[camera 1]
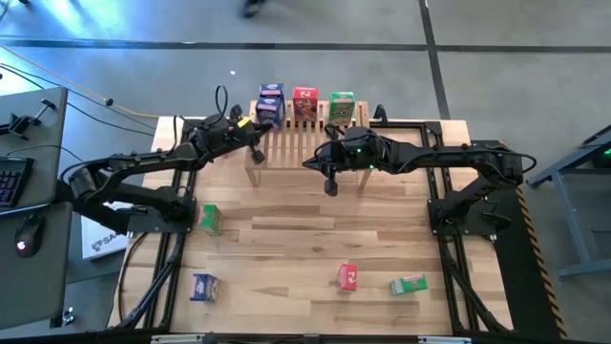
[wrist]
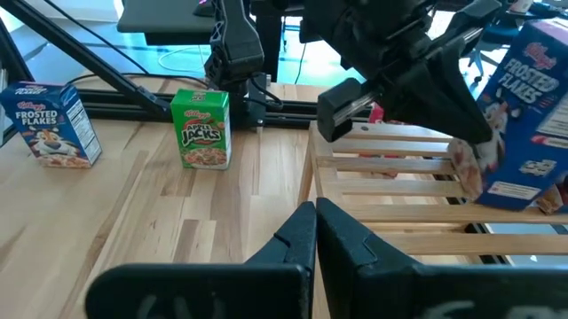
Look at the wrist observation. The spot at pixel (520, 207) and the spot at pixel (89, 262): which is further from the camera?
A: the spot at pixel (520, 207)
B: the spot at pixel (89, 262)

B

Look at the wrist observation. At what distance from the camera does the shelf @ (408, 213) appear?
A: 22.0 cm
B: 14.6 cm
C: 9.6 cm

A

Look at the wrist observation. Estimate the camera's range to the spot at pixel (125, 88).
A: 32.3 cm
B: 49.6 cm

B

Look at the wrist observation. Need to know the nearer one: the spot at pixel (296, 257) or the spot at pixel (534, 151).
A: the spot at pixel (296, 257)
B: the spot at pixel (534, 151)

A

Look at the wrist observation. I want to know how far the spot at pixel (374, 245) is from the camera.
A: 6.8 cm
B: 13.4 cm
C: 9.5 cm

A

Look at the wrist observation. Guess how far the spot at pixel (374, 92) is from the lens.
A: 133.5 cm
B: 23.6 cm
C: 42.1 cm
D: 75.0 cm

B

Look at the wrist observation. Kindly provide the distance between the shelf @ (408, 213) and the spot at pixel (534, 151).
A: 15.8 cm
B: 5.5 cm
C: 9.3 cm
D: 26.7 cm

C

